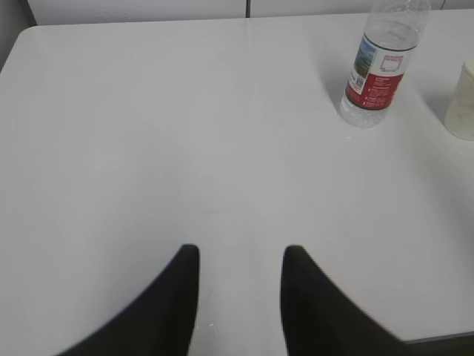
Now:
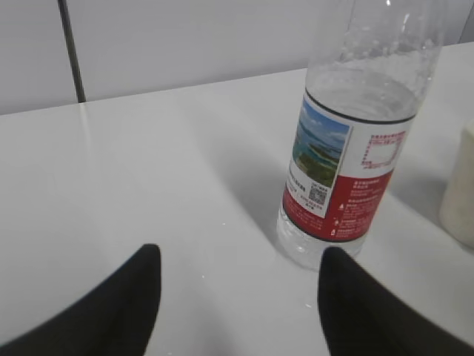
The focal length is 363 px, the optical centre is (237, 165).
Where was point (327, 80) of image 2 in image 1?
[372, 26]
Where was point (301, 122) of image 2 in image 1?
[359, 46]
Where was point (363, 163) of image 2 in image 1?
[380, 68]
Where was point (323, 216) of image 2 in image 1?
[360, 93]
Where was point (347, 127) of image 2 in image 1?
[375, 49]
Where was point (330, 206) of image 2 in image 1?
[364, 88]
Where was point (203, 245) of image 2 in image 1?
[301, 104]
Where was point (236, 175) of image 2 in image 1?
[329, 75]
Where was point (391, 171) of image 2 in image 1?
[399, 76]
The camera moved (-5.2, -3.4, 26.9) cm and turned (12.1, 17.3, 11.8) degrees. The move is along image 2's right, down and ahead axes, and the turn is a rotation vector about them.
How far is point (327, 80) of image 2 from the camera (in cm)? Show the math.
Match in image 1: (372, 26)
Lens distortion: small
With the camera's turn undone = (372, 26) rotated by (-12.1, -17.3, -11.8) degrees = (233, 102)
Disparity in x = 233 - 327 = -94 px
Pixels from centre = 233 - 237 = -4 px
Depth = (focal length * move right - pixels from centre * move ahead) / disparity = (363 * (-5.2) - (-4) * 26.9) / (-94) = (-1887.6 - (-107.6)) / (-94) = -1780 / (-94) = 18.9 cm
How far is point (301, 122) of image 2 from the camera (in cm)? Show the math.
Match in image 1: (359, 46)
Lens distortion: small
With the camera's turn undone = (359, 46) rotated by (-12.1, -17.3, -11.8) degrees = (226, 120)
Disparity in x = 226 - 301 = -75 px
Pixels from centre = 226 - 237 = -11 px
Depth = (focal length * move right - pixels from centre * move ahead) / disparity = (363 * (-5.2) - (-11) * 26.9) / (-75) = (-1887.6 - (-295.9)) / (-75) = -1591.7 / (-75) = 21.2 cm
